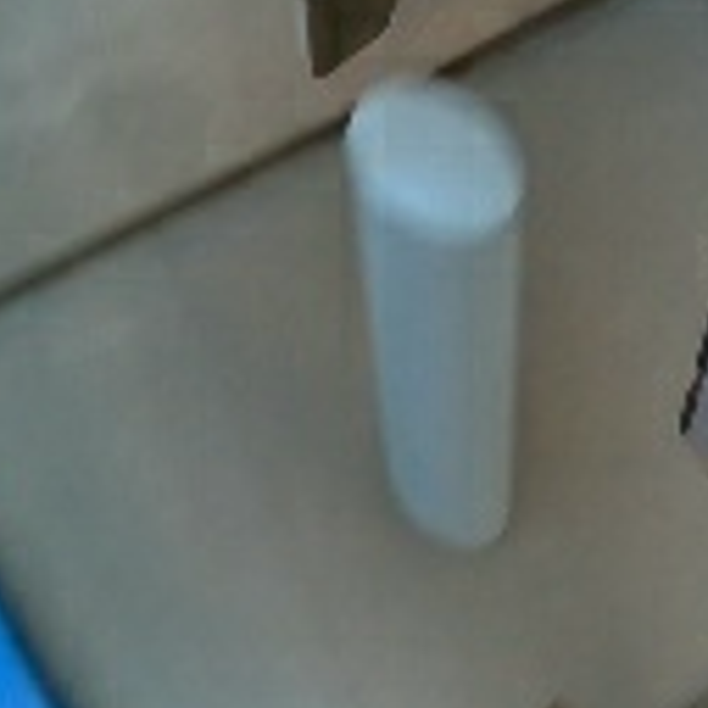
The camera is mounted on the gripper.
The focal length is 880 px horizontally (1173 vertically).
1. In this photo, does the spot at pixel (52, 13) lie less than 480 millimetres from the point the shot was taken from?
yes
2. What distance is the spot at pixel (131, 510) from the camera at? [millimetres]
276 millimetres
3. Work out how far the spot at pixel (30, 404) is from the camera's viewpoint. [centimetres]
30.0 centimetres
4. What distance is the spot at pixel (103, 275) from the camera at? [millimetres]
324 millimetres
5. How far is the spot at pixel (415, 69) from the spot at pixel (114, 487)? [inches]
6.6 inches
